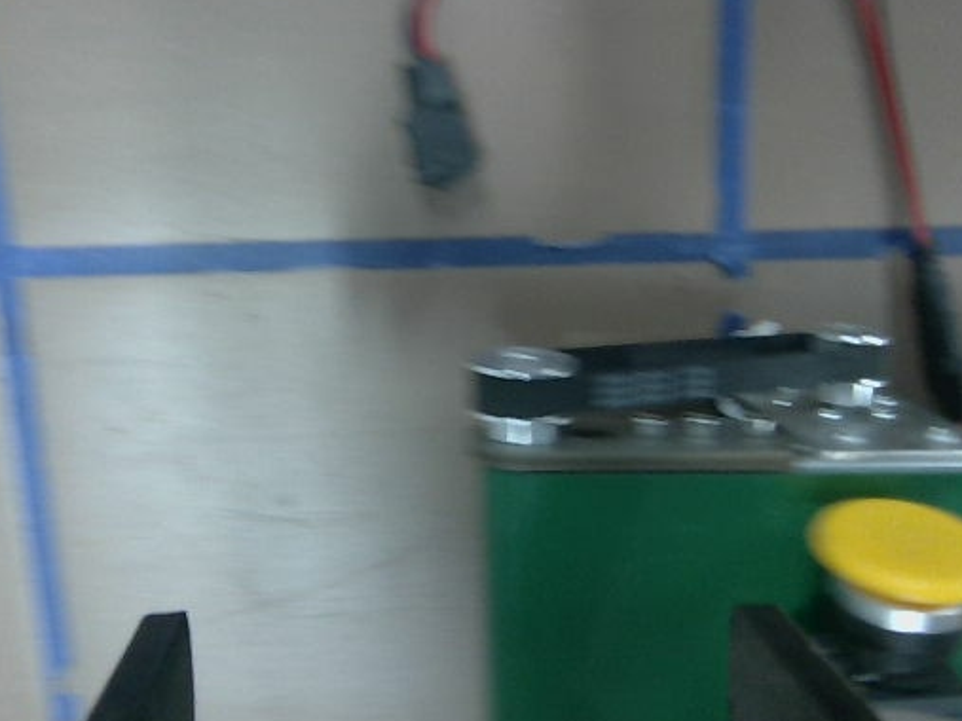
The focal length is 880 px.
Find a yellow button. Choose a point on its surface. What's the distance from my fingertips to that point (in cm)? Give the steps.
Where the fingertips would meet: at (452, 628), depth: about 16.0 cm
Yellow button: at (907, 554), depth: about 22.2 cm
Forward = object depth - fingertip depth = 22.2 - 16.0 = 6.2 cm
Right of the fingertips: about 12.0 cm
Down from the fingertips: about 0.4 cm
Straight-line distance = sqrt(forward^2 + right^2 + down^2) = sqrt(6.2^2 + 12.0^2 + 0.4^2) = 13.5 cm
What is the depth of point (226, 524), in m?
0.321
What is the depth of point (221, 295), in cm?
30.2
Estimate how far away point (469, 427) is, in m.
0.311
